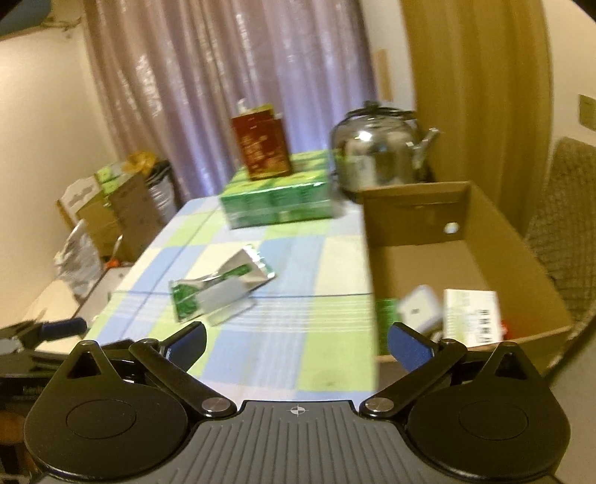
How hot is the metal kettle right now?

Can't tell from a photo.

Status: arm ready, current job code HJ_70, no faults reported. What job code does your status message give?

HJ_70

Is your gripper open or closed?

It is open.

Work out how far pixel (59, 316) is from the camera's viewpoint. [cm] No need to be exact. Reply in plain English.

About 99 centimetres.

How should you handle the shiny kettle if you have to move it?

Grip it by its handle and keep it upright in case there is liquid inside.

